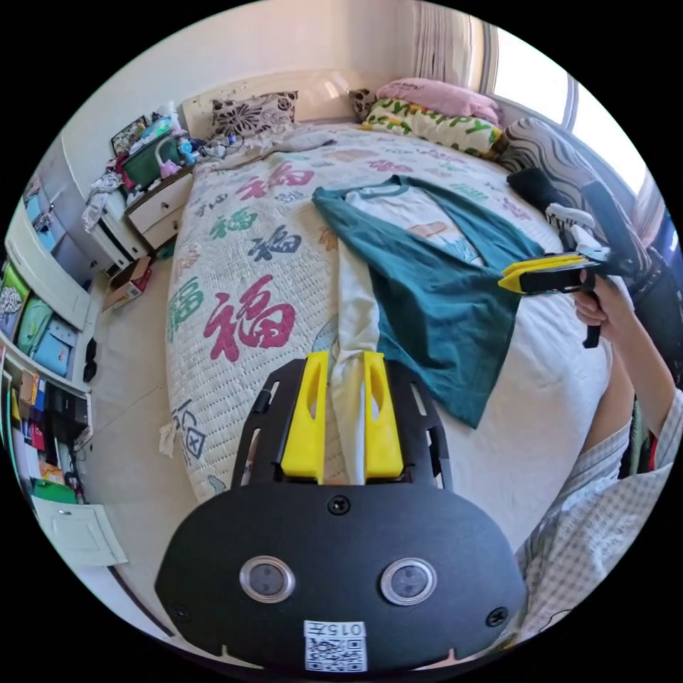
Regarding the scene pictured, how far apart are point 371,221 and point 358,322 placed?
0.17 metres

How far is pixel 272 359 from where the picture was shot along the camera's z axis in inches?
7.68

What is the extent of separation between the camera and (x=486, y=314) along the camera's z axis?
0.21 metres

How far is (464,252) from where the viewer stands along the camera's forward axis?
25.0 centimetres

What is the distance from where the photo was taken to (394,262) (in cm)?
23.0

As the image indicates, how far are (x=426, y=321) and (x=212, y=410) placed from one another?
0.24 m

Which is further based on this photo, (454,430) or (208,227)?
(208,227)

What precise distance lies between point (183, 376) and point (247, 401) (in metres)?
0.10

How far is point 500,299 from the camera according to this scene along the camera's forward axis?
8.14 inches

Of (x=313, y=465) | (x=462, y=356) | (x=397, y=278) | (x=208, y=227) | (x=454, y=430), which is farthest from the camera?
(x=208, y=227)

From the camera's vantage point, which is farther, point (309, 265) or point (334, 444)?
point (309, 265)

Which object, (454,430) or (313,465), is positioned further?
(454,430)

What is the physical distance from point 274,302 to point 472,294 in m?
0.25

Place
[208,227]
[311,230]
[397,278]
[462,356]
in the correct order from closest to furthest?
[462,356], [397,278], [311,230], [208,227]

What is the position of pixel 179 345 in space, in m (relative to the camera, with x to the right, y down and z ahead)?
(-0.218, -0.004, 0.211)

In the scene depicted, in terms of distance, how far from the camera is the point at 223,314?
0.22 metres

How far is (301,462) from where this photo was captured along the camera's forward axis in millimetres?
62

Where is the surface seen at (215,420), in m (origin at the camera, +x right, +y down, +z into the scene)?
(-0.128, 0.072, 0.167)

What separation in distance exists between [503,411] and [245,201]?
58.9 cm

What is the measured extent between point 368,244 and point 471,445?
259 millimetres

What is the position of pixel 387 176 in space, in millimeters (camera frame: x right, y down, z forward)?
(105, -419, 371)

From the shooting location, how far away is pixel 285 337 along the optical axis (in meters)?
0.21

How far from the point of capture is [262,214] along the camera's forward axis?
0.31 m
